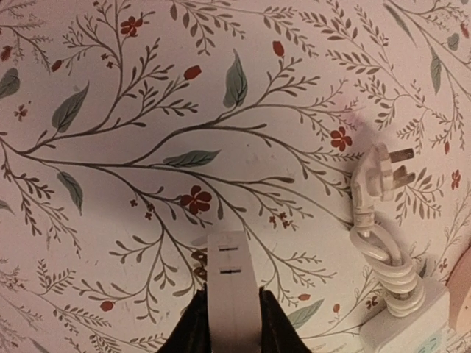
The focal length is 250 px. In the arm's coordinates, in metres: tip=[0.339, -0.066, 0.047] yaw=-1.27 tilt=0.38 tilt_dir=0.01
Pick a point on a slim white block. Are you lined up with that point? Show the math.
Slim white block: pixel (227, 272)
Where the gripper would land: (234, 300)
Offset right in the image ≈ -0.004 m
Offset up in the image ≈ 0.019 m
Image right, in the arm's axes = (cos(yaw), sin(yaw)) = (cos(-1.27), sin(-1.27)) = (0.296, -0.955)
Image up, in the arm's axes = (-sin(yaw), cos(yaw)) = (0.955, 0.296)
Move = offset right · image right + offset up · image up = -0.004 · (0.296, -0.955) + 0.019 · (0.955, 0.296) = (0.017, 0.009) m
Target = tip + move = (0.339, -0.066) + (0.017, 0.009) = (0.356, -0.057) m
Length of the move = √(0.017² + 0.009²) = 0.019 m
Lined up (within 0.02 m)? 0.019 < 0.02, so yes
